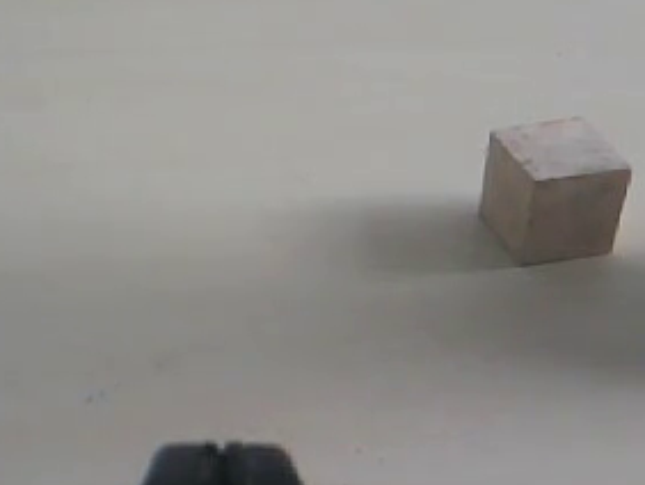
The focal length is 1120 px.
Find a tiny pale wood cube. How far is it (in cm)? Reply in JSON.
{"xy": [556, 181], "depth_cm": 41.6}
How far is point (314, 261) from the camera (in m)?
0.440
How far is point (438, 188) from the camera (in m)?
0.481
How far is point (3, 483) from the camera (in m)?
0.349
